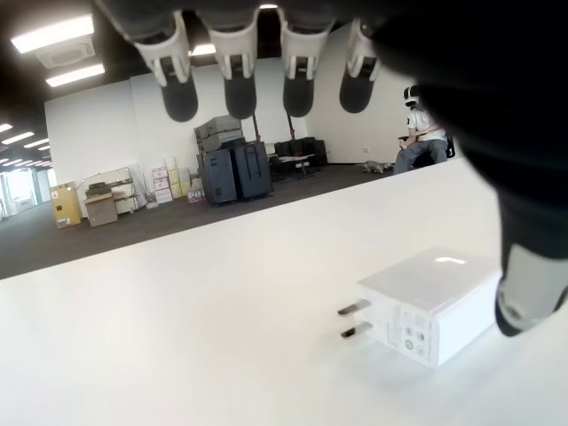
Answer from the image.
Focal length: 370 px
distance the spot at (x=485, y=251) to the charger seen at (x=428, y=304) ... 13.5 cm
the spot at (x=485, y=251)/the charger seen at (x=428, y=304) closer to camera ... the charger seen at (x=428, y=304)
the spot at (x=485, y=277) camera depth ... 14.8 cm
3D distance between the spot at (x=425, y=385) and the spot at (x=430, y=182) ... 45.7 cm
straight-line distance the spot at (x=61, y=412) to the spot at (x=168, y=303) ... 13.3 cm
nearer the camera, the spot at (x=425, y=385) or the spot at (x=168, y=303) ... the spot at (x=425, y=385)
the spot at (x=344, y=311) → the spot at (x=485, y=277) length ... 8.0 cm
